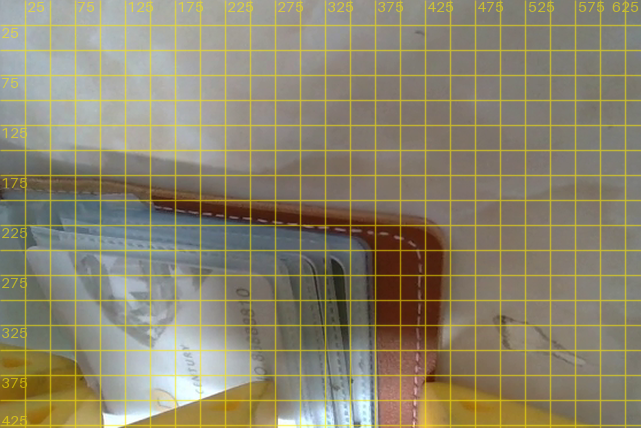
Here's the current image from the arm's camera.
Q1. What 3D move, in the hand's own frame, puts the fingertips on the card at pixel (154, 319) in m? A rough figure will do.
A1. left: 0.04; up: 0.02; forward: 0.01

